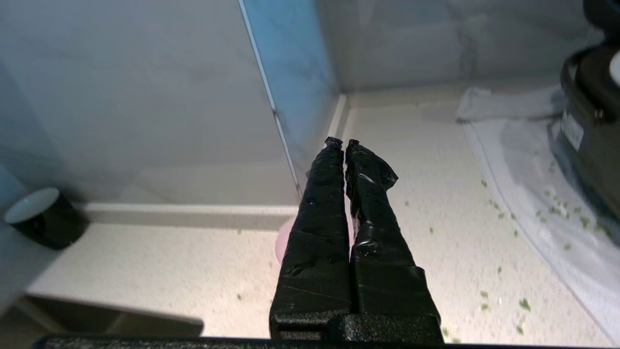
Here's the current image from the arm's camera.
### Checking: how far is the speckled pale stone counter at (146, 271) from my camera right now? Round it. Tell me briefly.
Roughly 51 centimetres from the viewpoint.

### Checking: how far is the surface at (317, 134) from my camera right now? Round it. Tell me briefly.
Roughly 57 centimetres from the viewpoint.

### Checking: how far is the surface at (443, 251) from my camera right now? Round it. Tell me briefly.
Roughly 44 centimetres from the viewpoint.

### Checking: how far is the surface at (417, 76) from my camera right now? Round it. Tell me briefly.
Roughly 72 centimetres from the viewpoint.

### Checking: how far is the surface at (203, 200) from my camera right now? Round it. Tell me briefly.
Roughly 53 centimetres from the viewpoint.

